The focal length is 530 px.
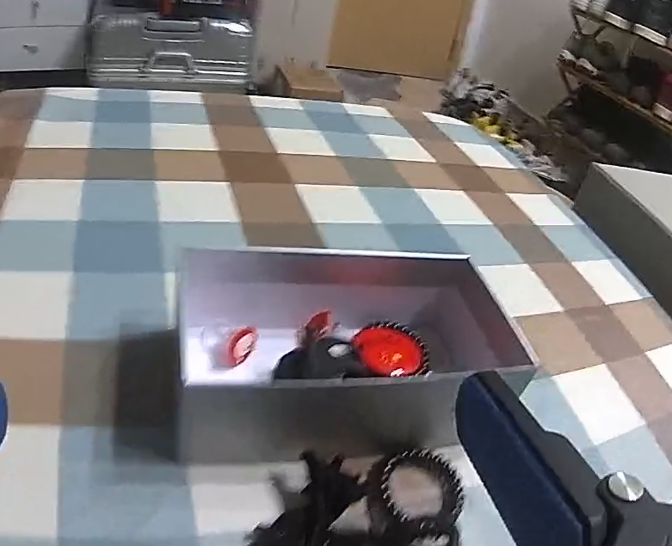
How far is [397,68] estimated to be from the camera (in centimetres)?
245.2

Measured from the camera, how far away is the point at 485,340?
31.4cm

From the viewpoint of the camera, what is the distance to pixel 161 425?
0.257 m

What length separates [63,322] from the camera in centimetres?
28.9

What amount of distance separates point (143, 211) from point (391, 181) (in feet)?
0.843

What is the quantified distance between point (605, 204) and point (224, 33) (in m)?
1.167

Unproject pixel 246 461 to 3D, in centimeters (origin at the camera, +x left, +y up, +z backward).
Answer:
(4.2, -9.5, -25.2)

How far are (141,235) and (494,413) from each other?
33.1 cm

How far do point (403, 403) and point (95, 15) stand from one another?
57.35 inches

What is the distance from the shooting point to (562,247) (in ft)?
1.706

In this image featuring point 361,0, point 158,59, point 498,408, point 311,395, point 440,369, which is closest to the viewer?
point 498,408

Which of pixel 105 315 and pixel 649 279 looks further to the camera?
pixel 649 279

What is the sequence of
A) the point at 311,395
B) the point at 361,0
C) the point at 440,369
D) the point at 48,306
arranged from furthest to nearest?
the point at 361,0, the point at 440,369, the point at 48,306, the point at 311,395

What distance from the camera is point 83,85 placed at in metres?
1.525

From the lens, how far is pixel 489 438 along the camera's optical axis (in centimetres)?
10.3

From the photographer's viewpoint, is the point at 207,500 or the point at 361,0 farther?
the point at 361,0

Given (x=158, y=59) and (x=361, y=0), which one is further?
(x=361, y=0)

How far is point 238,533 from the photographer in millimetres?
223

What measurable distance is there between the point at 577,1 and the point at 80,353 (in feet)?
5.982

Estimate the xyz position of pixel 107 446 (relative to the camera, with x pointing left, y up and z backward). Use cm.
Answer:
(11.0, -8.9, -23.7)

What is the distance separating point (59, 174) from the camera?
0.410 metres

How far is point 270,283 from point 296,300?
2.2 cm

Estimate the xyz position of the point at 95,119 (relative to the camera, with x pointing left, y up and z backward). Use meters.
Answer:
(0.254, 0.164, -0.509)
